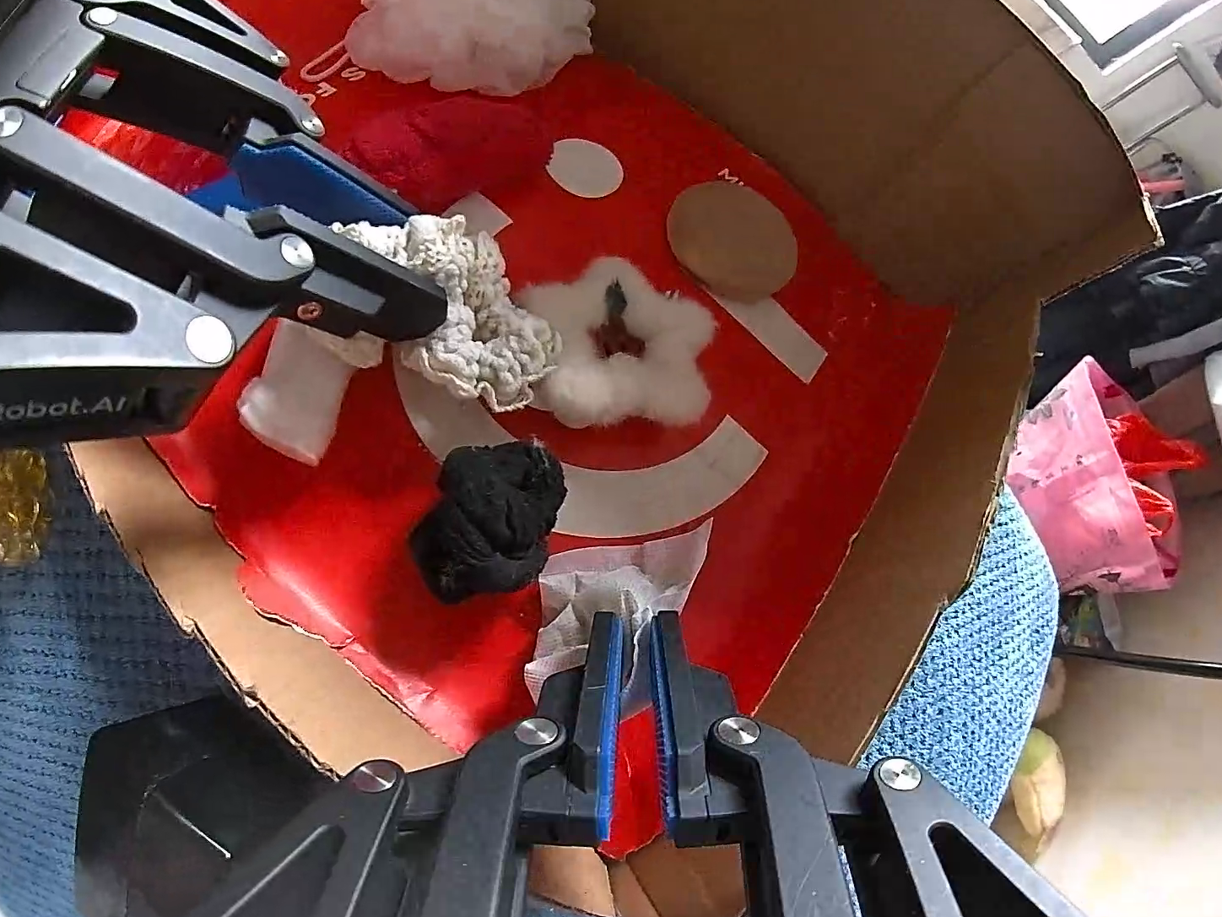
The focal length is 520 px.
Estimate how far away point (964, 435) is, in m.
0.13
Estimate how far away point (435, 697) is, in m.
0.13
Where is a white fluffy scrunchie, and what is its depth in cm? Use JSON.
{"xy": [492, 347], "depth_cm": 12.3}
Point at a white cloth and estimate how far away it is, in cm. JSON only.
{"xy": [628, 580], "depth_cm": 14.2}
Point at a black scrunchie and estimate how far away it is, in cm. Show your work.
Position in the image: (483, 538)
Endpoints: (452, 603), (527, 441)
Size in the image = √((527 − 452)² + (603 − 441)²) = 179 px
Physical size ≈ 4.3 cm
Depth = focal length × physical size ÷ size in the image = 520 × 4.3 ÷ 179 = 12.5 cm
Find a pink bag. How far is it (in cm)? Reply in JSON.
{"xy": [1068, 477], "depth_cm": 48.8}
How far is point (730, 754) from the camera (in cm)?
7.4
